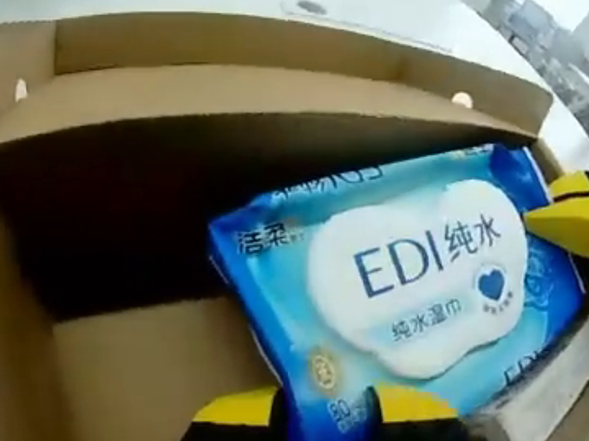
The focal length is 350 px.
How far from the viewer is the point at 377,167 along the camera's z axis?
14.0 centimetres

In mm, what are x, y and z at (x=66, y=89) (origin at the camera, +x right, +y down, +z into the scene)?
(-113, -65, 134)

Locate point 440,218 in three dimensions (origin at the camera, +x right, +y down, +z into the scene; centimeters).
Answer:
(6.2, -0.1, 13.8)

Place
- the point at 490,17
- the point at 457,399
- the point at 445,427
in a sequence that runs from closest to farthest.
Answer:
the point at 445,427, the point at 457,399, the point at 490,17

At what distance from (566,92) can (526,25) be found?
2.408m

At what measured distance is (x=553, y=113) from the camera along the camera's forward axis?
1.762 feet

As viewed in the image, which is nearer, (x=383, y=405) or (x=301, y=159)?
(x=383, y=405)

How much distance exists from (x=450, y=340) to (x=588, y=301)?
128 millimetres

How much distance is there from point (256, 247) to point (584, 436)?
15.6cm

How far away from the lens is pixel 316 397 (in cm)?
10.4

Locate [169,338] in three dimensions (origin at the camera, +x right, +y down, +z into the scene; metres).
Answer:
(-0.057, 0.052, 0.141)

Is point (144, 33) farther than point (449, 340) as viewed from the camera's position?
Yes

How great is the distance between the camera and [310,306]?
4.65 inches

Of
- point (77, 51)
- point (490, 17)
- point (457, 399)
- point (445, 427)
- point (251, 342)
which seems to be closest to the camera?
point (445, 427)

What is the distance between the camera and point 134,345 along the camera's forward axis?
0.442ft

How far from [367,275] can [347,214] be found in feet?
0.081

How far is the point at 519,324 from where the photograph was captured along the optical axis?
5.08 inches

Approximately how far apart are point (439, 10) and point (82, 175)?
79.5 cm

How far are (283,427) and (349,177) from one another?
96 millimetres

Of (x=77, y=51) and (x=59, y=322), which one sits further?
(x=77, y=51)

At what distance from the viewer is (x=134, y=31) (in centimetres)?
19.0

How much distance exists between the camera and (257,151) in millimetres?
120

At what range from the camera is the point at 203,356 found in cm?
14.2
